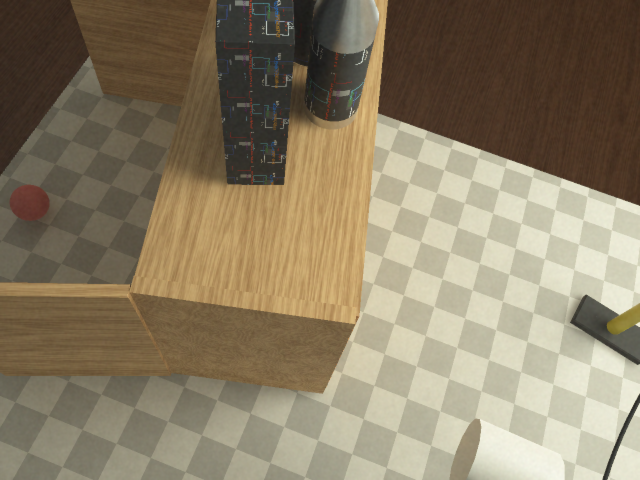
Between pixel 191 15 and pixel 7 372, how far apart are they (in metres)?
0.572

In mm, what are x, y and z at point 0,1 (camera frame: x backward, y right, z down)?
(-2356, -1256, -938)

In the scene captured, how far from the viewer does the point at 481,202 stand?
3.457ft

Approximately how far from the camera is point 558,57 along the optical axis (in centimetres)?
250.6

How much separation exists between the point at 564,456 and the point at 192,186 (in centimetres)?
66.0

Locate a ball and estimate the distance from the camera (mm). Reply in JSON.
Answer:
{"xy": [29, 202], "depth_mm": 915}

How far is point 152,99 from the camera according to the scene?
1.073 meters

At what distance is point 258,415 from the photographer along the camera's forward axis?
0.859 m

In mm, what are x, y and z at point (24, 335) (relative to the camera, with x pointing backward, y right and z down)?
(-682, -336, 109)

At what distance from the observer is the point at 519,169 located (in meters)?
1.093

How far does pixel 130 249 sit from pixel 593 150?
1.947 m

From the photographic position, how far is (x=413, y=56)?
2432mm

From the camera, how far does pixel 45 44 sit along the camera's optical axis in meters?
2.283

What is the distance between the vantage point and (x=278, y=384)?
2.822 ft

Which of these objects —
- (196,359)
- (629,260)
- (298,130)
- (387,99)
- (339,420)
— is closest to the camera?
(298,130)

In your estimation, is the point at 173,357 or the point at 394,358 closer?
the point at 173,357

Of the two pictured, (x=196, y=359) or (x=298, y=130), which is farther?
(x=196, y=359)

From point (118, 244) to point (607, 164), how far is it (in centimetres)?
196.3
